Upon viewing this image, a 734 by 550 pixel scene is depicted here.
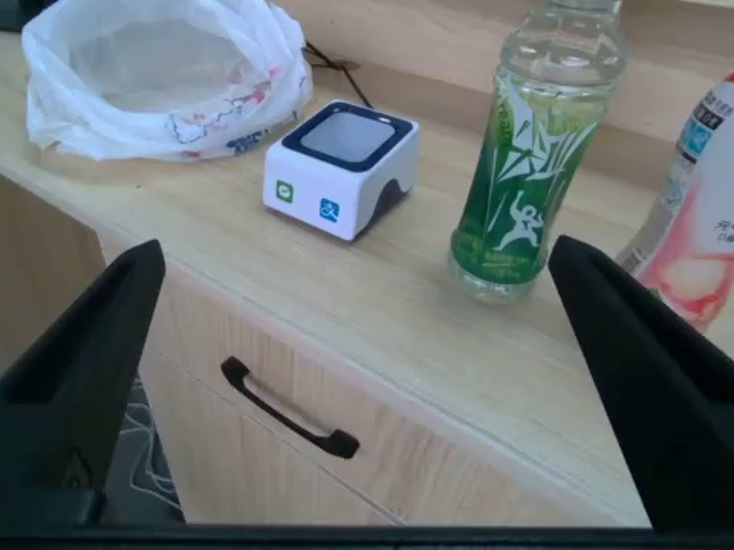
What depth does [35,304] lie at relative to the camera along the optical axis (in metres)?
1.249

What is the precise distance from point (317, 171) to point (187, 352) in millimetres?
222

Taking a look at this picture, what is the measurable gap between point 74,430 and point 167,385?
0.552 meters

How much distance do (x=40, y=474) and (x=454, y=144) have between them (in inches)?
22.42

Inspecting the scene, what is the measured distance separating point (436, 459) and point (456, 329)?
0.301ft

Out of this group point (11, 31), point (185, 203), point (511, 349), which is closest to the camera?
point (511, 349)

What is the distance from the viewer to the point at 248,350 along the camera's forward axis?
1.312 feet

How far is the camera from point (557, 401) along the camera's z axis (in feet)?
1.079

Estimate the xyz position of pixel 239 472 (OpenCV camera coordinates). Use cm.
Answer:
(-15.9, 24.6, 60.5)

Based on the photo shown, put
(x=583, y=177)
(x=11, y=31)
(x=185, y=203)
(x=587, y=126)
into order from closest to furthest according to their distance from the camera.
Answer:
1. (x=587, y=126)
2. (x=185, y=203)
3. (x=583, y=177)
4. (x=11, y=31)

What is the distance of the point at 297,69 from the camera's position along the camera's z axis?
58.1 cm

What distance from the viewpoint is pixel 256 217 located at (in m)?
0.451

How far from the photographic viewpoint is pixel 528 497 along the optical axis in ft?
0.981

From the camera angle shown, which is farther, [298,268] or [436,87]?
[436,87]

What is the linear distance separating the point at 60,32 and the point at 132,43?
10.4 cm

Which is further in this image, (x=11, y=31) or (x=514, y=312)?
(x=11, y=31)

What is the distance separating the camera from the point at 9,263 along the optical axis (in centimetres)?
114.7

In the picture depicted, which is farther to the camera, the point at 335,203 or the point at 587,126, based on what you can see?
the point at 335,203

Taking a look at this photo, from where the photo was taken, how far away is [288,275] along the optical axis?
0.399m

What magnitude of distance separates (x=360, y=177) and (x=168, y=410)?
43.2cm

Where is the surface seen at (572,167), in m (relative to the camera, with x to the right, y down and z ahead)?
(0.127, -0.067, 0.321)

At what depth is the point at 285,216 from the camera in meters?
0.455

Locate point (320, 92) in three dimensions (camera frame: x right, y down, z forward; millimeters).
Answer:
(-66, -253, 688)
